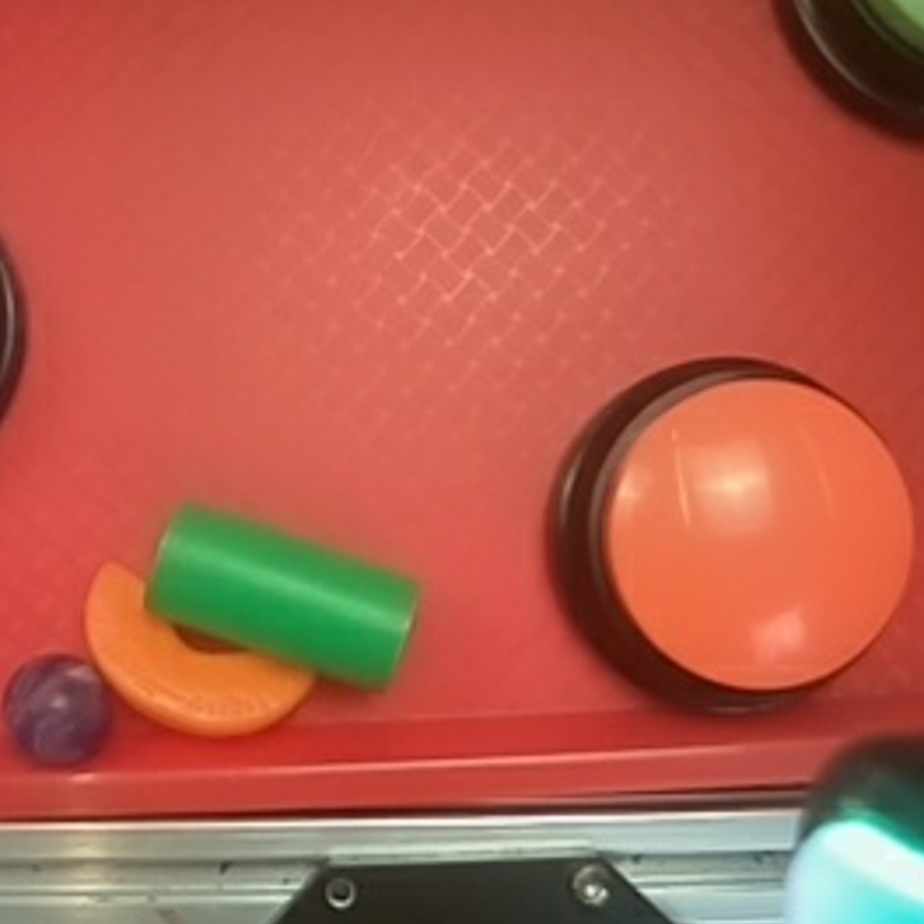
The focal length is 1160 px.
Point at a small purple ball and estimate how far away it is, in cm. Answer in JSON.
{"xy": [54, 705], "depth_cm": 29.1}
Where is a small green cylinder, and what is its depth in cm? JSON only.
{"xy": [285, 596], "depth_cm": 28.7}
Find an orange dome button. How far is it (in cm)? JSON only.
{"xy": [743, 533], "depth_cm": 27.6}
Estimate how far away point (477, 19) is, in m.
0.319
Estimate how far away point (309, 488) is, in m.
0.310
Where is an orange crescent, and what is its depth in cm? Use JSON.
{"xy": [194, 670], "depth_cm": 29.7}
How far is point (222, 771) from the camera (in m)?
0.292
